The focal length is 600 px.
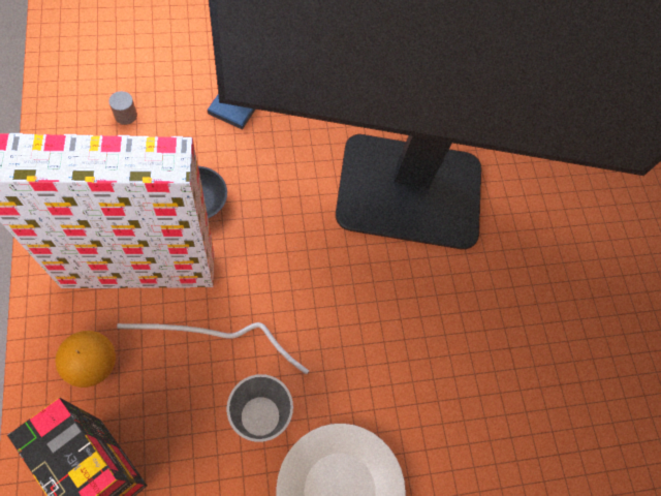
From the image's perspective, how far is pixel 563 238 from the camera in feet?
3.07

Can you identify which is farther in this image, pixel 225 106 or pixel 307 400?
pixel 225 106

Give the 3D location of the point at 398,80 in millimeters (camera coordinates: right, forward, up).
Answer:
(79, 702, 195)

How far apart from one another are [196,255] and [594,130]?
1.671 ft

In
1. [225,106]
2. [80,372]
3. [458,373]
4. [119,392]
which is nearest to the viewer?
[80,372]

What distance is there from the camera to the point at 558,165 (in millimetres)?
987

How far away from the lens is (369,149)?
37.42 inches

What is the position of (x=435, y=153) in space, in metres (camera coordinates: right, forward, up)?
(0.147, 0.845, 0.132)

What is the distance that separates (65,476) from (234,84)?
47.4 cm

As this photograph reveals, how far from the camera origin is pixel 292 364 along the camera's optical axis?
0.81 metres

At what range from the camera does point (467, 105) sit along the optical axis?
0.73 m

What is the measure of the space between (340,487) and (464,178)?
492mm

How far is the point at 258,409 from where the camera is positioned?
0.78m

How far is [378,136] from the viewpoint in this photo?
0.96m

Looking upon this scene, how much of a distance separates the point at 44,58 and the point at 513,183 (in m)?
0.78

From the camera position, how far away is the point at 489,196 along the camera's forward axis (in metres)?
0.95

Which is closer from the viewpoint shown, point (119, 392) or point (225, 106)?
point (119, 392)
